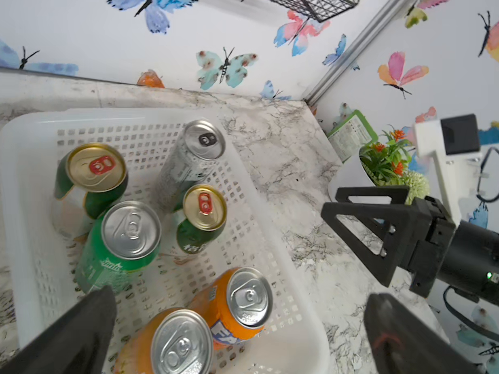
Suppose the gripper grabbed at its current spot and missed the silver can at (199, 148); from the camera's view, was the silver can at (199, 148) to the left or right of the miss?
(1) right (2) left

2

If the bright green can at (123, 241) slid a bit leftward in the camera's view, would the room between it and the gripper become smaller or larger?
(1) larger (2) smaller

1

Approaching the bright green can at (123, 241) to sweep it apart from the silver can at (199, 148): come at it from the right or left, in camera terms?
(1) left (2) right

2

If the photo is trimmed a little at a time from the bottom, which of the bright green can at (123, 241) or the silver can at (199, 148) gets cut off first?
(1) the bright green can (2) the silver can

1

